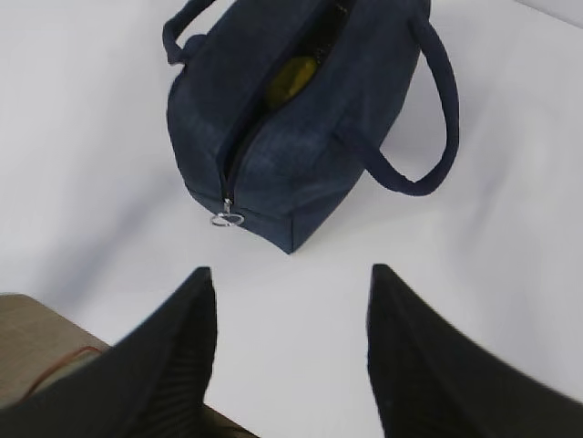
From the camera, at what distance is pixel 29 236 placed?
1.533 feet

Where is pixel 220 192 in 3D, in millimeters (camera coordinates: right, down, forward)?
(-53, -7, 327)

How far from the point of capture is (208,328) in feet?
0.351

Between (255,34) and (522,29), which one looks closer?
(255,34)

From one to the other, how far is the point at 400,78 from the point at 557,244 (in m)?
0.252

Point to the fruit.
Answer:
(290,77)

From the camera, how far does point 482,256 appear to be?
17.81 inches

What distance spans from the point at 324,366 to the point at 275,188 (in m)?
0.204

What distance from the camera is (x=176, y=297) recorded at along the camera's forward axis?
0.322 feet

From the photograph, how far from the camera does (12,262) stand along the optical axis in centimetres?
45.9

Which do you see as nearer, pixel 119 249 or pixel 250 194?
pixel 250 194

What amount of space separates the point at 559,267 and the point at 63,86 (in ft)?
1.892

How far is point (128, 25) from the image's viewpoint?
0.553 meters

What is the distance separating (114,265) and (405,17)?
354 millimetres

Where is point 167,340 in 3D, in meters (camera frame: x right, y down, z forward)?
(-0.023, 0.025, 0.082)

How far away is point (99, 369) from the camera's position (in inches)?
2.88

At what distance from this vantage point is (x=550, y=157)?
1.596 feet
